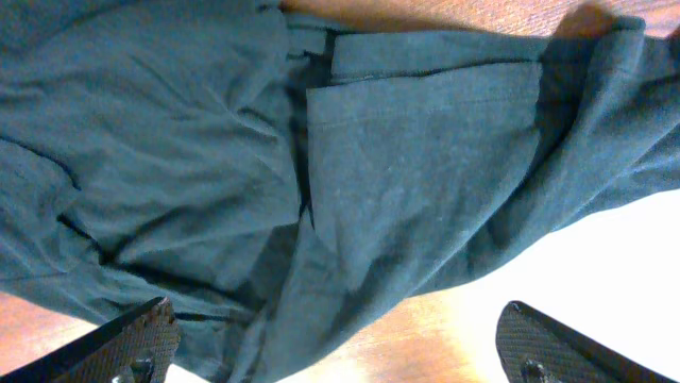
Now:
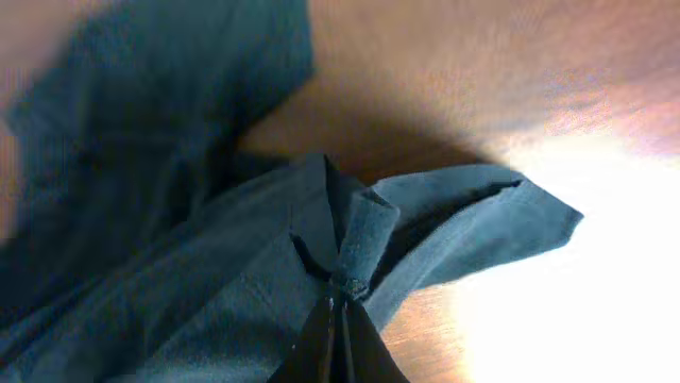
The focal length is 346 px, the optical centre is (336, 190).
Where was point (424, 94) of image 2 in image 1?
[440, 17]
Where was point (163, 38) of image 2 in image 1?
out of view
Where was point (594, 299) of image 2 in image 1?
[653, 288]
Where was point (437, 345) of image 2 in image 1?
[450, 340]
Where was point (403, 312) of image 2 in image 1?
[409, 307]
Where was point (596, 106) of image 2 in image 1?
out of view
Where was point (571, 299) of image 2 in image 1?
[622, 288]
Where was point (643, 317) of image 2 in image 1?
out of view
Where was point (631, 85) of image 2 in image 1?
out of view
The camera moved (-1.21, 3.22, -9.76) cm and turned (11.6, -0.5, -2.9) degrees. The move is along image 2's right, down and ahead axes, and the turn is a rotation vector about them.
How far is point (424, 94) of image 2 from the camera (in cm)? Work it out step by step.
Same point in image 1: (440, 17)
Lens distortion: small
Corrected for the turn = (440, 17) rotated by (-11.6, 0.5, 2.9) degrees = (442, 102)
Parallax in x = 442 − 424 = 18 px
Pixels from centre = 442 − 336 = 106 px
Depth = (focal length × move right − pixels from centre × move ahead) ÷ parallax = (346 × (-1.21) − 106 × (-9.76)) ÷ 18 = (-418.66 − (-1034.56)) ÷ 18 = 615.9 ÷ 18 = 34.2 cm
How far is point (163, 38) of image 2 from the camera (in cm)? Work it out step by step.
Same point in image 1: out of view, so can't triangulate
Depth by eye ≈ 35.2 cm
